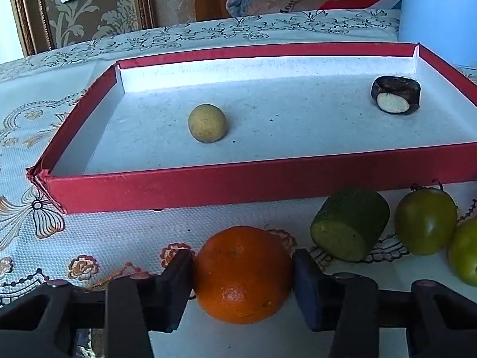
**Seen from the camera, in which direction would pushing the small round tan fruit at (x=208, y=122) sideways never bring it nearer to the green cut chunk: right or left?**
left

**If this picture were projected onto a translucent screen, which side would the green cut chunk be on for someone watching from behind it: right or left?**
left

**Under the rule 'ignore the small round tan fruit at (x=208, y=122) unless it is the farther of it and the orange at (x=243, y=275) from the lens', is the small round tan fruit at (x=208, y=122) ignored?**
no

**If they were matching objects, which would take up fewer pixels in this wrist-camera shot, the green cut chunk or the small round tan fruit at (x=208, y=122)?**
the small round tan fruit

